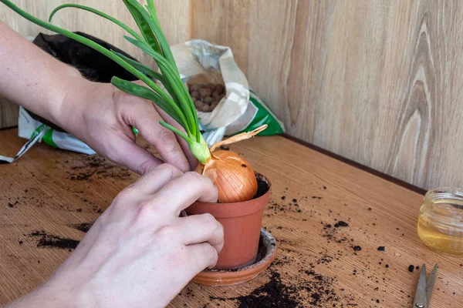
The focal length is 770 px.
The longest visible dimension of the pot rim at pixel [232, 206] is 9 cm.
The true length of the pot saucer at pixel [245, 271], not its pixel size, is 10 cm.
Of the green plastic bag at pixel [236, 92] and the terracotta pot at pixel [238, 226], the one with the larger depth is the green plastic bag.
The depth of the pot saucer at pixel [245, 271] is 89 cm.
Side to side, the width of the black plastic bag at pixel [82, 61] is about 19 cm.
The black plastic bag at pixel [82, 61] sits 136 cm from the camera.
The depth at the pot rim at pixel [232, 206] is 87 cm.
